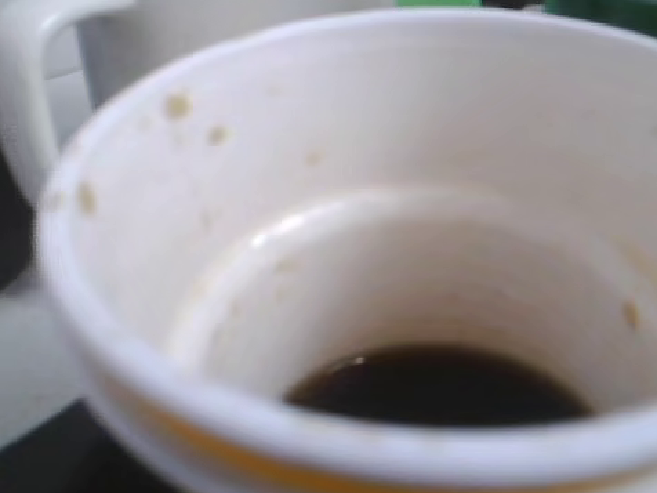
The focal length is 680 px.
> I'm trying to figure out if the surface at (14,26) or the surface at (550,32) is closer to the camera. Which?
The surface at (550,32).
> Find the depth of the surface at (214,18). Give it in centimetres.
14.9 cm.
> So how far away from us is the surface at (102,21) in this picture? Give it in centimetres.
15.3 cm.
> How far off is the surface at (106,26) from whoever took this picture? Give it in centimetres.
15.3 cm.
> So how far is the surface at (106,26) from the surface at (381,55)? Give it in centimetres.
8.7 cm.
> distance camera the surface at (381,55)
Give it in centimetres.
9.1 cm.
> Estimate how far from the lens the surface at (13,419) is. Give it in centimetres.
15.0 cm.
